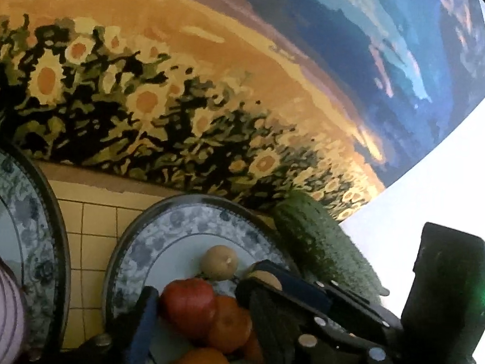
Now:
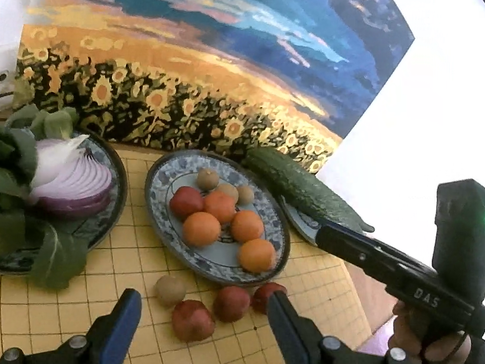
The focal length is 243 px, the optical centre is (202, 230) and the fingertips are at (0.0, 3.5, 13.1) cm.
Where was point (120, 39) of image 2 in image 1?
out of view
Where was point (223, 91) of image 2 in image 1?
[265, 105]
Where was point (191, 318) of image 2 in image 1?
out of view
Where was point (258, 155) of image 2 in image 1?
[292, 212]
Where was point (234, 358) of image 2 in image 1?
out of view
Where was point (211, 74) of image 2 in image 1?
[254, 71]
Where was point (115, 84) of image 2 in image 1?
[71, 66]
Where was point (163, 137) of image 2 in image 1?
[150, 164]
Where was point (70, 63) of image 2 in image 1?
out of view
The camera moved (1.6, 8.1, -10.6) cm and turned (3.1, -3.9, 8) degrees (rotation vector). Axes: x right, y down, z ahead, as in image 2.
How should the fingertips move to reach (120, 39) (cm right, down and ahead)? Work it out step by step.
Match in image 1: out of view, so can't triangulate
Estimated depth ~ 16.9 cm
Right of the camera ~ -7.9 cm
Down from the camera ~ -18.4 cm
From the fingertips = (right, down, depth) - fingertips = (-7.9, -18.4, 16.9) - (0.0, 3.5, 13.1) = (-7.9, -21.9, 3.8) cm
If I closed now, would that point be between the fingertips? no
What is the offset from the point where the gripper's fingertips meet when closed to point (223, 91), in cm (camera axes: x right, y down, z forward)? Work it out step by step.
Match in image 1: (265, 105)
Lens distortion: large, but it has little effect on this depth
Without the rotation = (265, 105) rotated by (-3.1, 3.9, -8) degrees = (264, 111)
Shift in x = 264 - 223 = 41 px
Pixels from centre = 264 - 202 = 62 px
Depth = (focal length * move right - pixels from centre * move ahead) / shift = (243 * 1.6 - 62 * (-10.6)) / 41 = (388.8 - (-657.2)) / 41 = 1046 / 41 = 25.5 cm
Right of the camera ~ 2.5 cm
Down from the camera ~ -16.6 cm
From the fingertips = (right, down, depth) - fingertips = (2.5, -16.6, 25.5) - (0.0, 3.5, 13.1) = (2.5, -20.1, 12.4) cm
If I closed now, would that point be between the fingertips? no
